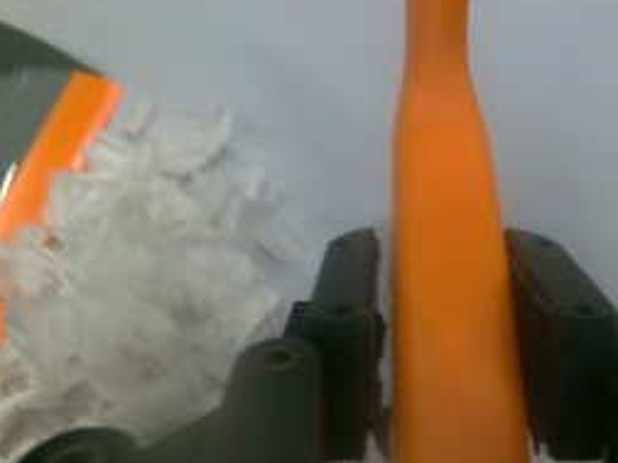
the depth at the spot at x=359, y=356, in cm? 7.5
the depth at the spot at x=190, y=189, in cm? 19.3
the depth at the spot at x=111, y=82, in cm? 22.0
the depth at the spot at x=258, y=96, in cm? 21.4
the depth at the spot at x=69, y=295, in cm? 17.3
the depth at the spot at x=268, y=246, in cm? 18.0
